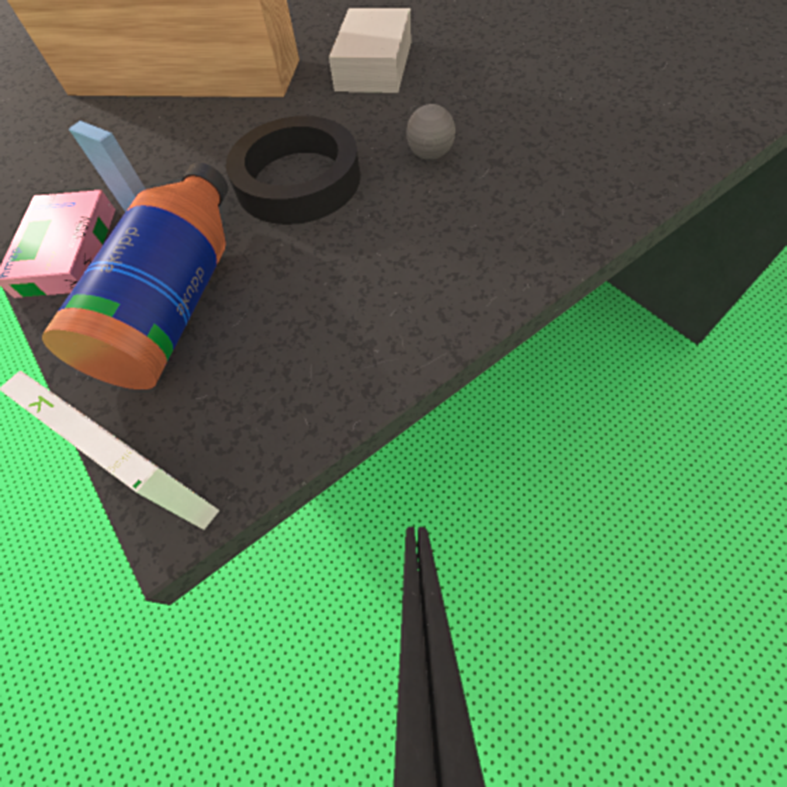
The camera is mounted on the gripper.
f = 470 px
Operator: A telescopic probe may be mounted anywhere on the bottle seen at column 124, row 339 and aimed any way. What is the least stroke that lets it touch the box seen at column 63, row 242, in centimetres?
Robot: 4cm
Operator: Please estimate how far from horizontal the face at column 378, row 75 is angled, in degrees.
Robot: 90 degrees
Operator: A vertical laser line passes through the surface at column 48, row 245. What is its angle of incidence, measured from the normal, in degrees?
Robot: 0 degrees
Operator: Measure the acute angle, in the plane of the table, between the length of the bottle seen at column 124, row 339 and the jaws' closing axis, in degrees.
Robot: 79 degrees
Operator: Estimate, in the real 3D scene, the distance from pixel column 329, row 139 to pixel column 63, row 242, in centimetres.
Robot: 22cm
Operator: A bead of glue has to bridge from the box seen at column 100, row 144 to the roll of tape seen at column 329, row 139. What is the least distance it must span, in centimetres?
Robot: 6cm
